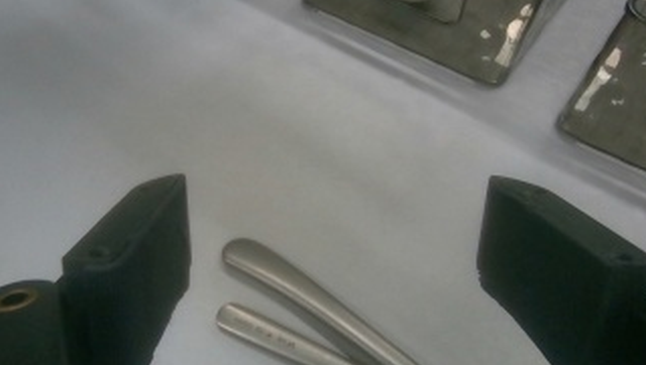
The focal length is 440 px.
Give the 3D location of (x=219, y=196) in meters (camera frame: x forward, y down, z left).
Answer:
(0.230, 0.007, 0.055)

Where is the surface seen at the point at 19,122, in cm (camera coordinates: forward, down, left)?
(25.9, -3.8, 18.9)

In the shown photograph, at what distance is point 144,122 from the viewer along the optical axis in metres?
0.257

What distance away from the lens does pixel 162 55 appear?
0.286 meters

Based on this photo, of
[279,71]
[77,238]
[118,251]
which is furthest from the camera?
[279,71]

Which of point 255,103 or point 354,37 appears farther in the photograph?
point 354,37

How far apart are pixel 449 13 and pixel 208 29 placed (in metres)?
0.159

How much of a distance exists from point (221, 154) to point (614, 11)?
27.1 cm

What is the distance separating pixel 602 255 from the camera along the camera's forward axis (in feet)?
0.232

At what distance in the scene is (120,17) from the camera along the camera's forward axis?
30.7 cm

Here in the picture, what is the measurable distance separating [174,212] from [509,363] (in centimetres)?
16.2

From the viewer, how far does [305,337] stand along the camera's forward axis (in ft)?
0.627

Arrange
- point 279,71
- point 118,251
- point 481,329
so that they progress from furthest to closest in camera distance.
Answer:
point 279,71 → point 481,329 → point 118,251

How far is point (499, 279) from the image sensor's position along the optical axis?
9.6 cm

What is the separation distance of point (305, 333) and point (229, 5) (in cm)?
23.5

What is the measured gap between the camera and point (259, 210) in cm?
22.6

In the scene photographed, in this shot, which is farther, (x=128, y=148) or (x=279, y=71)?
(x=279, y=71)

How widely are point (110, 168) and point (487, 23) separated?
219mm

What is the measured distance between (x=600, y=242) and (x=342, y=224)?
0.499ft

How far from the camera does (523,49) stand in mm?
251

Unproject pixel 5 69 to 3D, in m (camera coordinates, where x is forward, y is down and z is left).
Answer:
(0.283, -0.077, 0.218)

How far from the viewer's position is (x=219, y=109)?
0.855 ft
